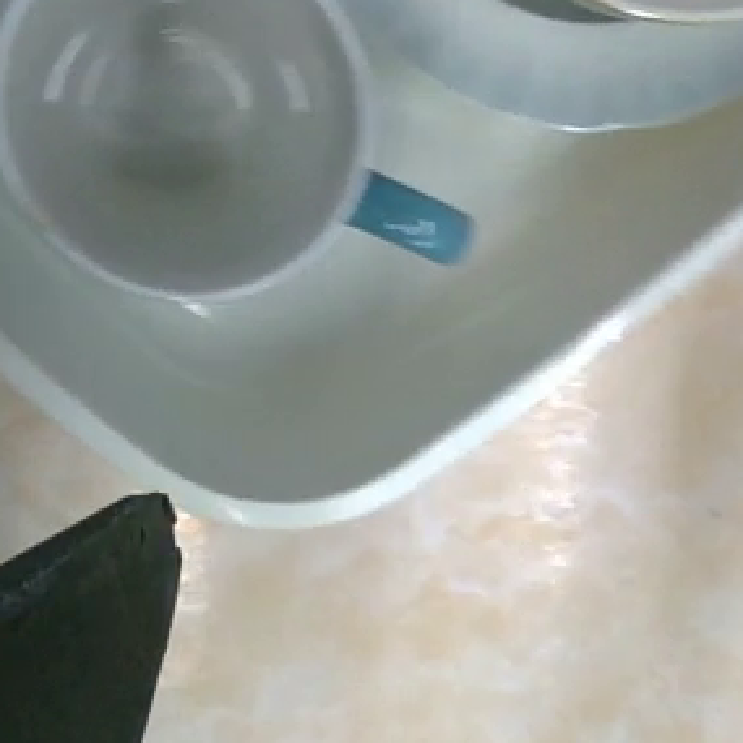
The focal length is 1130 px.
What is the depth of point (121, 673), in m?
0.13
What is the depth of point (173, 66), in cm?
33.4
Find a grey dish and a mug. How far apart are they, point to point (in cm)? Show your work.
Grey dish: at (514, 37), depth ≈ 33.0 cm
Mug: at (175, 102), depth ≈ 33.8 cm
Gap across the image ≈ 10.3 cm
Depth gap = 33.8 - 33.0 = 0.8 cm
Straight-line distance = sqrt(gap across the image^2 + depth gap^2) = sqrt(10.3^2 + 0.8^2) = 10.3 cm
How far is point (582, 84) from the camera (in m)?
0.34
